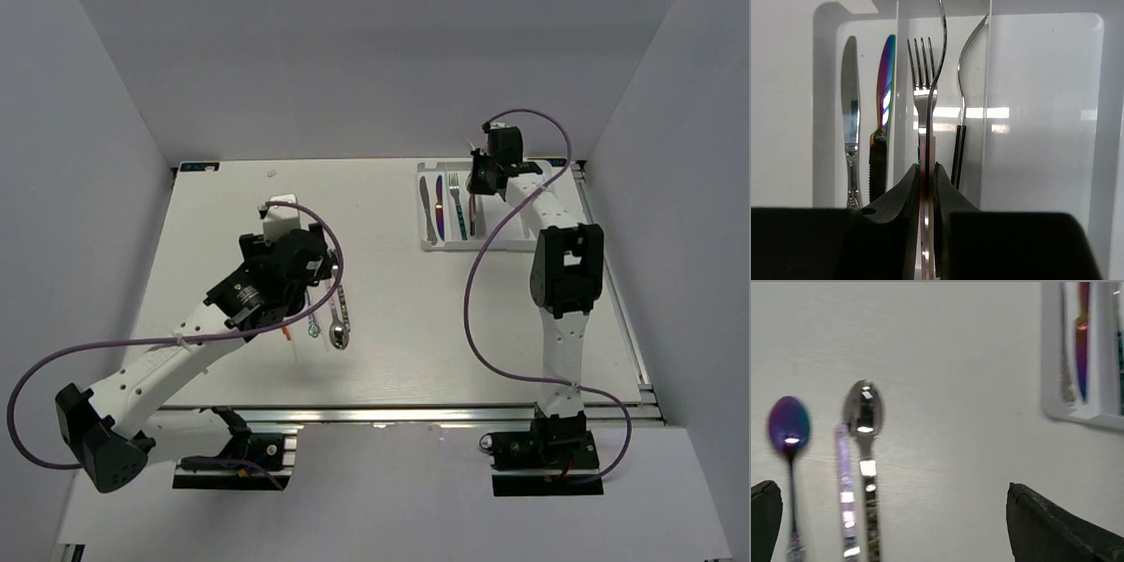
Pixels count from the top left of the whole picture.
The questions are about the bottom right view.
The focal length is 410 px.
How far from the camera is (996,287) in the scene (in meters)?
0.533

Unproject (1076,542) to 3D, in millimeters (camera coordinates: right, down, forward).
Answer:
(30, 26, 90)

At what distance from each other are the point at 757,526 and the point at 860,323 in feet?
1.223

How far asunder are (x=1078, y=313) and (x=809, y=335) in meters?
0.346

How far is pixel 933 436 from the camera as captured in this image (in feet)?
1.473

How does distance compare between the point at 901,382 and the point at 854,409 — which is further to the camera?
the point at 901,382

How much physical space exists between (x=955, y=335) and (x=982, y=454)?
146 mm

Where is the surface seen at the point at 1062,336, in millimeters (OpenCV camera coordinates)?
(157, -108, 534)

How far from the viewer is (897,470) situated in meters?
0.426

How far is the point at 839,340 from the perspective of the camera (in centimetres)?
44.9

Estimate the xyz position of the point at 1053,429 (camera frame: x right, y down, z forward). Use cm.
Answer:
(13.7, 1.0, 49.7)

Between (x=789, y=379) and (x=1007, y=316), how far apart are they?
0.277 metres

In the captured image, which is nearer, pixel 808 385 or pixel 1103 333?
pixel 808 385

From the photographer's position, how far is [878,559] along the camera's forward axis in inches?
15.35

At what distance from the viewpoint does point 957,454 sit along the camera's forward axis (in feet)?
1.481

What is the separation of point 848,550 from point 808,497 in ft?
0.218

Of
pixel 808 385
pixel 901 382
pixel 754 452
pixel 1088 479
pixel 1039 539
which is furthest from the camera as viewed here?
pixel 1088 479

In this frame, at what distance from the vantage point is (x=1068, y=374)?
1.711ft

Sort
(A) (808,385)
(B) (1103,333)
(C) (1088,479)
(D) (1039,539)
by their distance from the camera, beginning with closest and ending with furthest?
1. (D) (1039,539)
2. (A) (808,385)
3. (C) (1088,479)
4. (B) (1103,333)

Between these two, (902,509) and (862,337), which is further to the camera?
(862,337)

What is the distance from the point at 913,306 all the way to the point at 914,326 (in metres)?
0.026

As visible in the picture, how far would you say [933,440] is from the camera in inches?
17.64

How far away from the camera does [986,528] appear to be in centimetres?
43.7
